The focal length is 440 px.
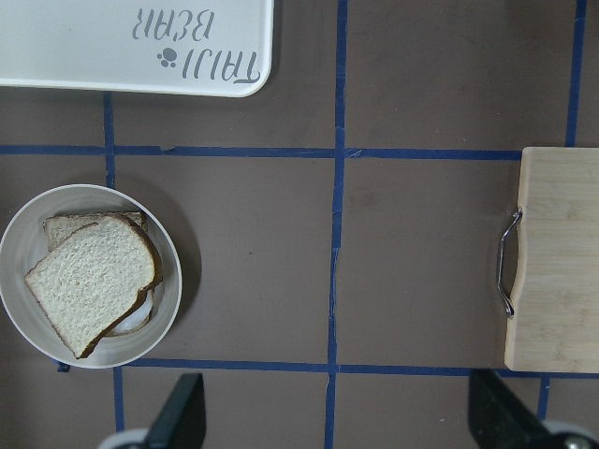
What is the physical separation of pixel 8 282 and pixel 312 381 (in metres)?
0.346

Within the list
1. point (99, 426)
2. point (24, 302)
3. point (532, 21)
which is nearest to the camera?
point (532, 21)

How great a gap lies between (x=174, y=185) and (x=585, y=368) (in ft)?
1.578

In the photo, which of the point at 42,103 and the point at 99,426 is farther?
the point at 99,426

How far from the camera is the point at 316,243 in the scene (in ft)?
1.541

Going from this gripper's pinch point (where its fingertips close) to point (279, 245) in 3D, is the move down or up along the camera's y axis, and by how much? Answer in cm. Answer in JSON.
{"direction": "up", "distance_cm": 3.5}

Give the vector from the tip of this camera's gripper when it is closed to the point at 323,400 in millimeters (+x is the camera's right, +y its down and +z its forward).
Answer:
(13, 142, 333)

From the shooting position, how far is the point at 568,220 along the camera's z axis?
0.441 m

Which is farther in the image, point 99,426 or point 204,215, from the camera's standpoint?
point 99,426

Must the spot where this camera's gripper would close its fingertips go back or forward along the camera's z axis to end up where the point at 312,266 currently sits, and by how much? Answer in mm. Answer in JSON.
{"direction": "forward", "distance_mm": 313}

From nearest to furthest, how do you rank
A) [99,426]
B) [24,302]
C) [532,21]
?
[532,21] → [24,302] → [99,426]

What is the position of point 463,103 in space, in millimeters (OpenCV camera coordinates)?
(166, -124, 446)

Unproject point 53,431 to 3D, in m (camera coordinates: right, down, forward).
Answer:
(-0.291, 0.244, 0.509)

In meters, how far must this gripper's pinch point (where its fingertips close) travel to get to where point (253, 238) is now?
0.320

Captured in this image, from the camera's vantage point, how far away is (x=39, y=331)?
1.552 ft

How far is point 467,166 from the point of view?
0.454m

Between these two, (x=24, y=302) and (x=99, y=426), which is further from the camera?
(x=99, y=426)

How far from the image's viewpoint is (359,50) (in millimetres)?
442

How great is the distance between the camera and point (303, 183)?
1.515 feet

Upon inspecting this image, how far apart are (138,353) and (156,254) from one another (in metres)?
0.115

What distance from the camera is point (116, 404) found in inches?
19.74

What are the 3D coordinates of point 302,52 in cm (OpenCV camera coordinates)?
(0.1, -17.5, 44.4)

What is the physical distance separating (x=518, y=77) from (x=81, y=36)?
0.448 metres

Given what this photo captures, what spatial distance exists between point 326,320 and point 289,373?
7.5 cm

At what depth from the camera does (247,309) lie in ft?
1.579

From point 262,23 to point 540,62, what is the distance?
0.283 m

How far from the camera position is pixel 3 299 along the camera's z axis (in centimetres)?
46.0
